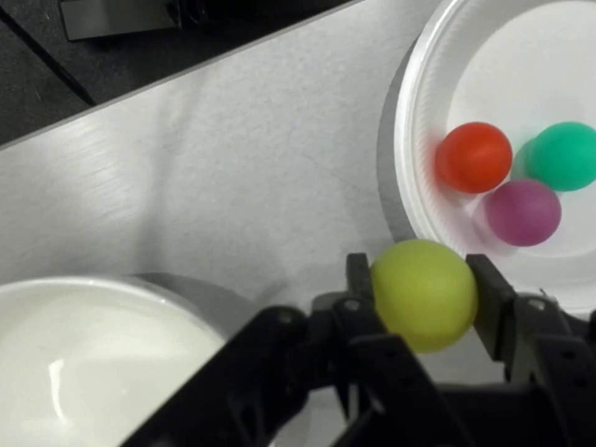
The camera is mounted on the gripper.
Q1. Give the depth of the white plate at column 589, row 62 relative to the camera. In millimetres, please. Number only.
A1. 275

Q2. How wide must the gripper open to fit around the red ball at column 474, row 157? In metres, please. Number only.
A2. 0.044

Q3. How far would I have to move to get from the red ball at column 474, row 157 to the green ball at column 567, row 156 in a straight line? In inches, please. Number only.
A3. 2.1

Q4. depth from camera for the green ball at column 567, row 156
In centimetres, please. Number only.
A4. 24.6

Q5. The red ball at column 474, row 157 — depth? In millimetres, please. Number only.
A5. 238

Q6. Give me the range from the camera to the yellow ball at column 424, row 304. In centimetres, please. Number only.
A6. 14.7

